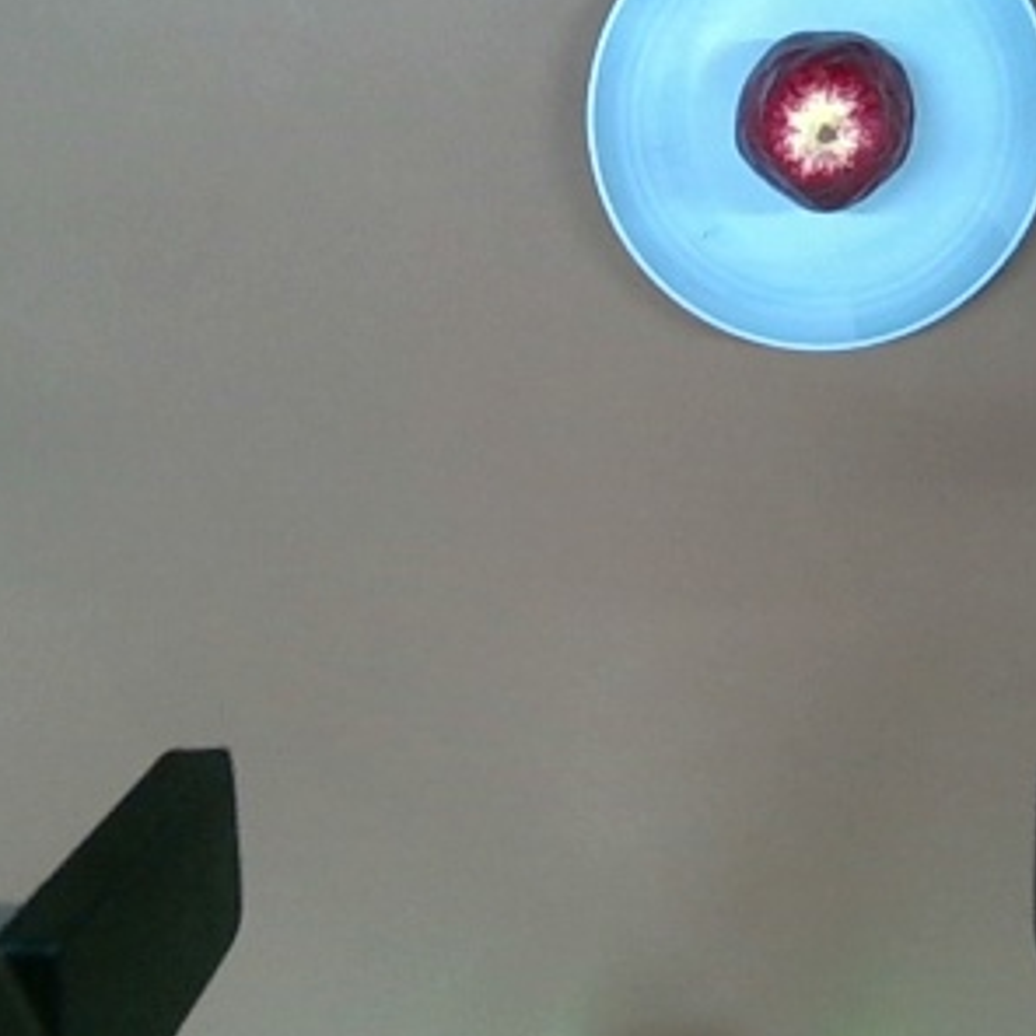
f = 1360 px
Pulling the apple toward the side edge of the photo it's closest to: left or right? right
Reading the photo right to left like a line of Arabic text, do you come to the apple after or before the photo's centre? before
